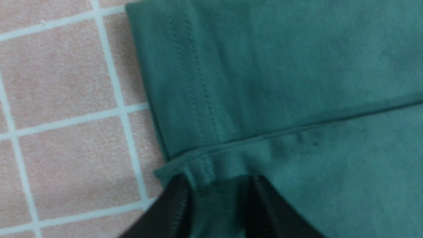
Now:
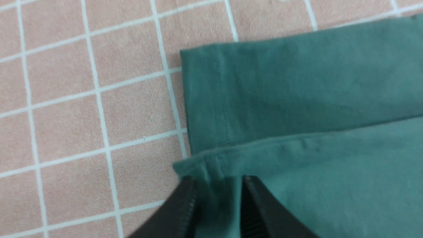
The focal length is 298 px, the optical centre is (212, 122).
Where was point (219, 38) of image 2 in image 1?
out of view
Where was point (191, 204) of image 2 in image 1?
on the gripper
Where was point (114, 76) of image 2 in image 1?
out of view
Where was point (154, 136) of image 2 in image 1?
[59, 21]
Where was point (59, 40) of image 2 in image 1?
out of view
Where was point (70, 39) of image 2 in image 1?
out of view
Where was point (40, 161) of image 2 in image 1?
out of view
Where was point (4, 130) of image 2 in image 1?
out of view
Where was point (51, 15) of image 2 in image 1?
out of view
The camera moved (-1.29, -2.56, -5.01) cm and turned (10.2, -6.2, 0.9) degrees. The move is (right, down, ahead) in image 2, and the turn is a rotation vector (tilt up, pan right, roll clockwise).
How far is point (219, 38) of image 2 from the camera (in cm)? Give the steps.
Match in image 1: out of view, so can't triangulate
Estimated depth ≈ 18.4 cm
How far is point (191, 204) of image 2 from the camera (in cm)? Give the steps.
Match in image 1: it moves with the camera, so can't triangulate
Estimated depth ≈ 9.4 cm
